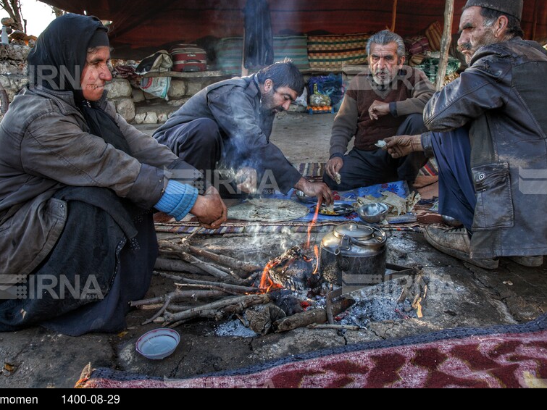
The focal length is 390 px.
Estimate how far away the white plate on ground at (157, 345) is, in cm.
185.6
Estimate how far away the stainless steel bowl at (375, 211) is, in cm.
345.5
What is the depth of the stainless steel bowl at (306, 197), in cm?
409.8
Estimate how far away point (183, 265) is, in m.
2.648
